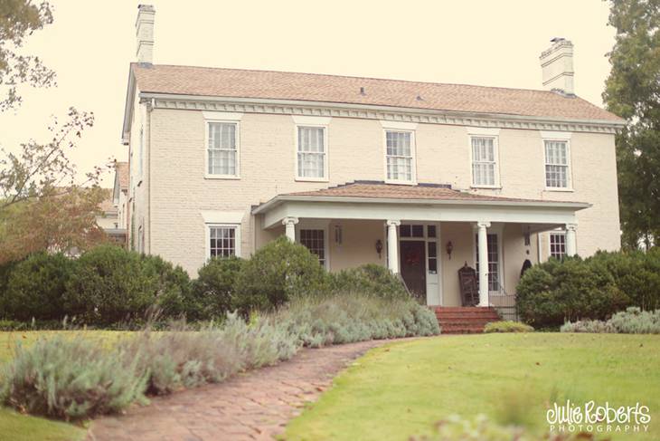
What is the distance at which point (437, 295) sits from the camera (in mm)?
25281

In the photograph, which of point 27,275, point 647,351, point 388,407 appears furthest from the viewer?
point 27,275

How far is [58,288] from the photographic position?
1944 cm

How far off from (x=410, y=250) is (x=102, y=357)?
17413 mm

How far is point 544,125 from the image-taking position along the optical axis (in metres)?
27.0

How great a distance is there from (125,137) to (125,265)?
1394cm

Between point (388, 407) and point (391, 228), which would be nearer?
point (388, 407)

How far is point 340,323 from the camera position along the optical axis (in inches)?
603

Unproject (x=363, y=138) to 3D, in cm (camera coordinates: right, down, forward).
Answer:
(107, -260, 2516)

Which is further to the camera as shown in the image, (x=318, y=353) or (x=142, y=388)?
(x=318, y=353)

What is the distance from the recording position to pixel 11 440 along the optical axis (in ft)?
23.0

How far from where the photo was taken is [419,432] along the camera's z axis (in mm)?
7047

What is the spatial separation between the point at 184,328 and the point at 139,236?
623 inches

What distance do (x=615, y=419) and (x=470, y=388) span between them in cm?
172

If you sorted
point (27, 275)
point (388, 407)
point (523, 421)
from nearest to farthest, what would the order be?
point (523, 421) → point (388, 407) → point (27, 275)

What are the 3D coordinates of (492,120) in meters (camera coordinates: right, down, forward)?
(5.41, -3.32, 26.59)

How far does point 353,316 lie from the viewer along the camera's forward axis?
1628 cm

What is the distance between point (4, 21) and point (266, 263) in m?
8.38

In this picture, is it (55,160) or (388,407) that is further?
(55,160)

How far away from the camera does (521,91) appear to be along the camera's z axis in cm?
2992

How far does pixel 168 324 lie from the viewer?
19469 mm

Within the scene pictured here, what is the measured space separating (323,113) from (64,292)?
966cm

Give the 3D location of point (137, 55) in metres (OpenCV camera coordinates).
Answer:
(-6.42, -5.50, 26.64)
